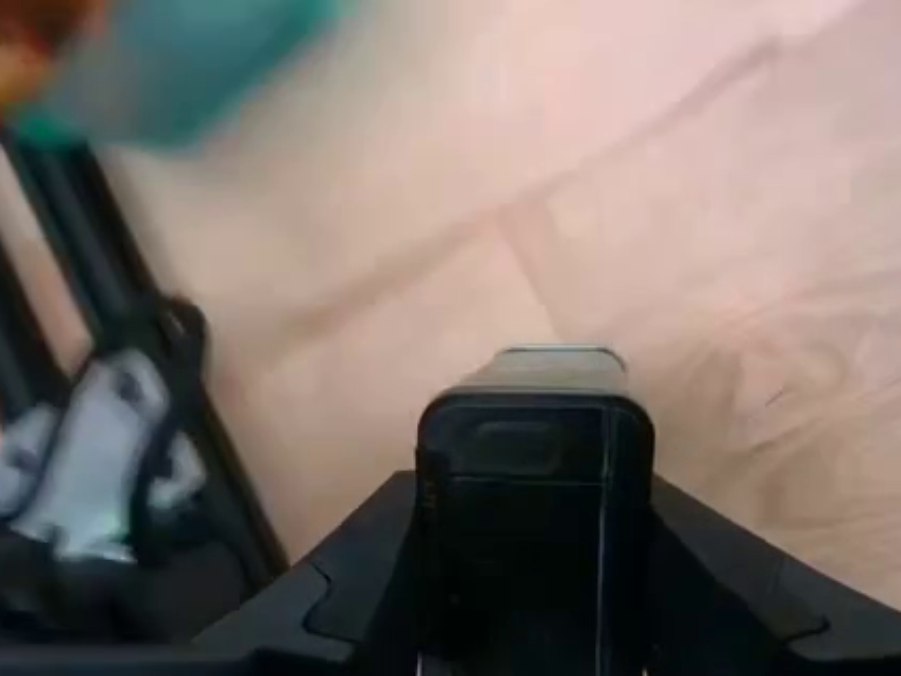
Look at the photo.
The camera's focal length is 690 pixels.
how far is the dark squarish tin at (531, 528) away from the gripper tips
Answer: Close to 22 mm.
